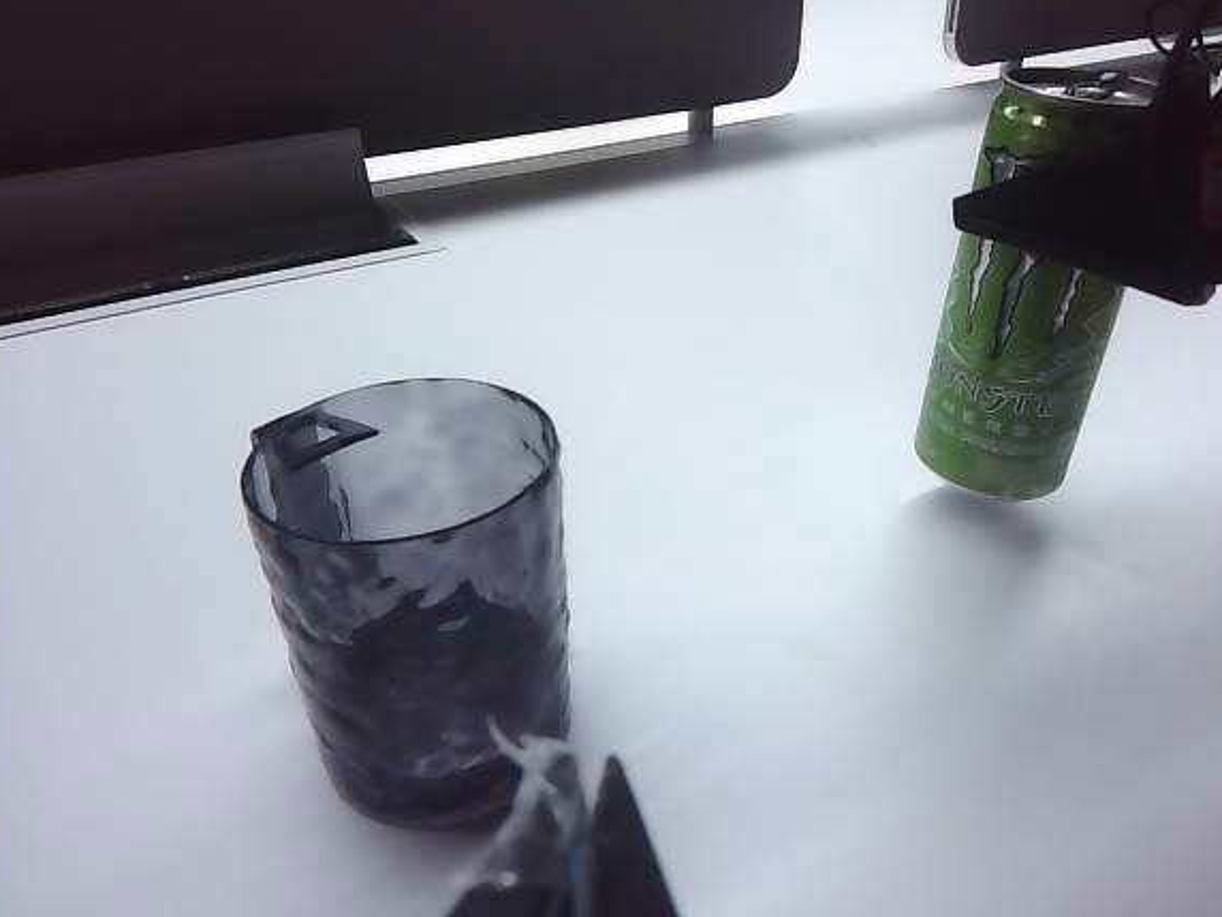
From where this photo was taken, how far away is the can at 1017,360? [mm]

328

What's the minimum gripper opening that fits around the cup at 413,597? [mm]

72

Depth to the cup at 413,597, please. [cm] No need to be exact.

22

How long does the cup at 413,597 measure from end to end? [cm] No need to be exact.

12

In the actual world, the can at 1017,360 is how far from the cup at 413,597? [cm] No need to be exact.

21

